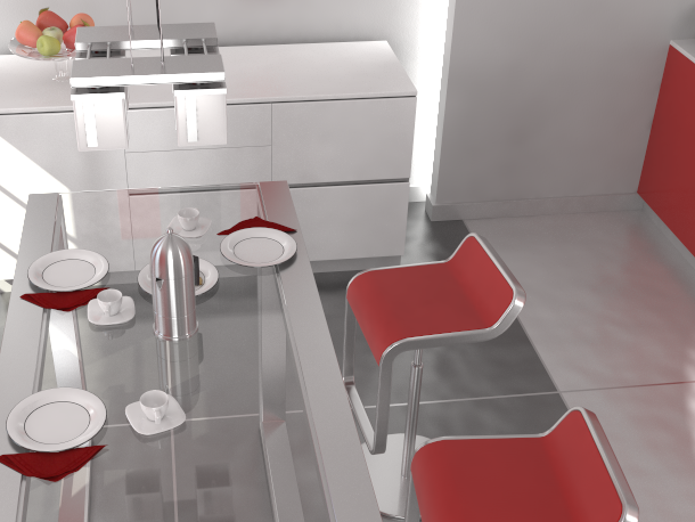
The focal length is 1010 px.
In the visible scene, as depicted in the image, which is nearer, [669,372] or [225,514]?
[225,514]

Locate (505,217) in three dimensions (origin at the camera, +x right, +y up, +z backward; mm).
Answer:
(786, 218, -5119)

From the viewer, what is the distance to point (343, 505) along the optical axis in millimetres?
1999

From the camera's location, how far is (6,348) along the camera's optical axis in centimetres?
239

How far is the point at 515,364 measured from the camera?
4.08 meters

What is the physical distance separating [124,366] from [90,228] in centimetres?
68

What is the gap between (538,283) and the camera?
4.61 meters

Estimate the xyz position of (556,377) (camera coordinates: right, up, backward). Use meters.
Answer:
(0.82, -0.46, -4.02)

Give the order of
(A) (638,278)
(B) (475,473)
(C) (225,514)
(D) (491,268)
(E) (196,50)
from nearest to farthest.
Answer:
(C) (225,514)
(E) (196,50)
(B) (475,473)
(D) (491,268)
(A) (638,278)

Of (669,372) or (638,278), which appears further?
(638,278)

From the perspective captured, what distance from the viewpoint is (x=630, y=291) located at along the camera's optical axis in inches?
180

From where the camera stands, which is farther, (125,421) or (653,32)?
(653,32)

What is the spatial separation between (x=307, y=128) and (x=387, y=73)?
0.45m

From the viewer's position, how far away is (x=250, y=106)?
408 centimetres

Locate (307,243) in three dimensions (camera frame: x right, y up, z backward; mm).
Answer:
(-180, 77, -4461)

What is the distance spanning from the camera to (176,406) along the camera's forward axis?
87.2 inches

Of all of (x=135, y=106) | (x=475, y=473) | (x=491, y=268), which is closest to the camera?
(x=475, y=473)

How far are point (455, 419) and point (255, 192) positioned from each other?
1242 millimetres

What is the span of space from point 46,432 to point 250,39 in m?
2.86

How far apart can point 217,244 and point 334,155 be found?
1506 mm

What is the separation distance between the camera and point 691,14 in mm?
4743

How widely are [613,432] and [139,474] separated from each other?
2218mm

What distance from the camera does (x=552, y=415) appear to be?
12.5 ft
